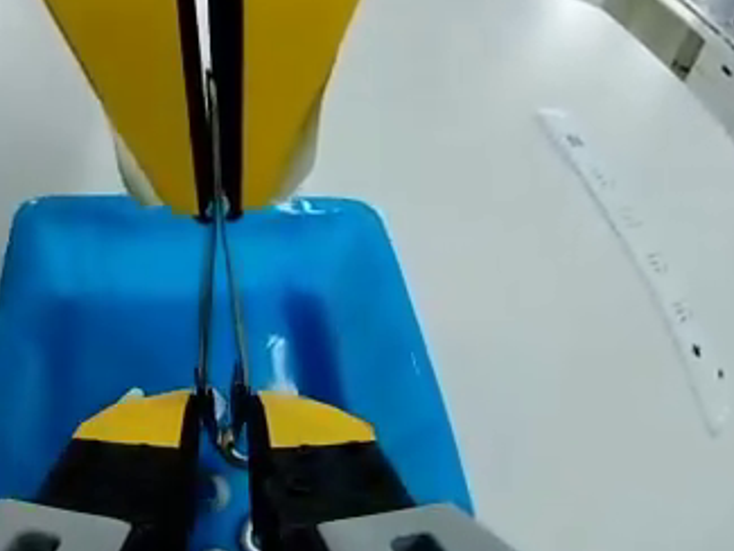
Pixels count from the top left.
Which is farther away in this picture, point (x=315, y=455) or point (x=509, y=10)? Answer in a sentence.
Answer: Between point (x=315, y=455) and point (x=509, y=10), the greater distance from the camera belongs to point (x=509, y=10).
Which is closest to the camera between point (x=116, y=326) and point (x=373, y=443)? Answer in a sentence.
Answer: Between point (x=116, y=326) and point (x=373, y=443), the one that comes first in depth is point (x=373, y=443).
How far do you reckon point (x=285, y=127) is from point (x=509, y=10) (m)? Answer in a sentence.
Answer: Point (x=285, y=127) and point (x=509, y=10) are 0.632 meters apart.
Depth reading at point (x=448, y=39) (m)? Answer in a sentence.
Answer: The distance from the camera to point (x=448, y=39) is 0.419 meters.
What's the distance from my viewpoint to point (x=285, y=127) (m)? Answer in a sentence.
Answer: Point (x=285, y=127) lies at roughly 0.063 meters from the camera.
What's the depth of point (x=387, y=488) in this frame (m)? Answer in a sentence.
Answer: The estimated depth of point (x=387, y=488) from the camera is 0.078 meters.
